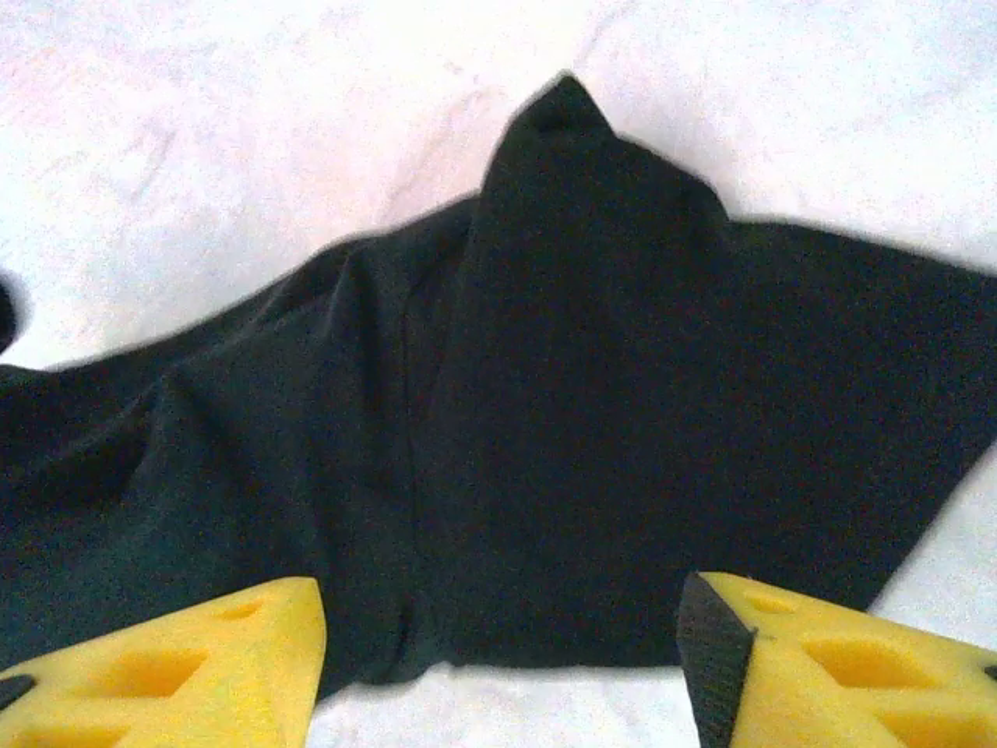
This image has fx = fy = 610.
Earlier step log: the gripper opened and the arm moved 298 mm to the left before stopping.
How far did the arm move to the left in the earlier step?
The arm moved 298 mm to the left.

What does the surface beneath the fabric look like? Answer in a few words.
White and slightly wrinkled

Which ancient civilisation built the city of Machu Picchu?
Machu Picchu was built by the Inca civilisation.

Is the spot at (592, 437) within 2.3 cm of the gripper's line of approach? (Y/N)
N

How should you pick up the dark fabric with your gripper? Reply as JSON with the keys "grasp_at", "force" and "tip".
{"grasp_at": "a raised fold or loose edge", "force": "gentle but firm", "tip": "lift slowly so the fabric does not slip or bunch up"}

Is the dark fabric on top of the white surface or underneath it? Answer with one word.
On

